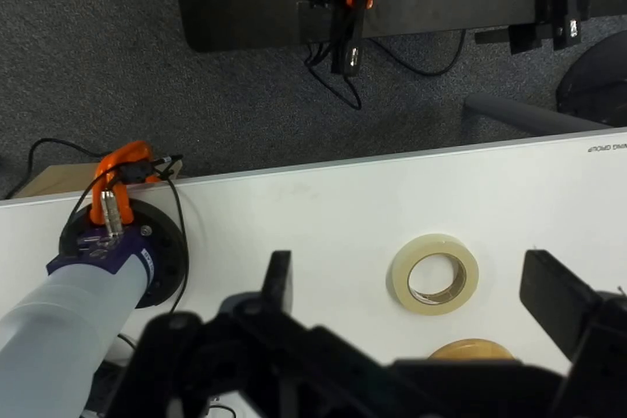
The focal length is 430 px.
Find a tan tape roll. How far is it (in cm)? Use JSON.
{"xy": [435, 245], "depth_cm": 57.3}
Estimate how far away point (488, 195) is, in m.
0.570
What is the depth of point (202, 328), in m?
0.110
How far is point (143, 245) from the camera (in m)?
0.555
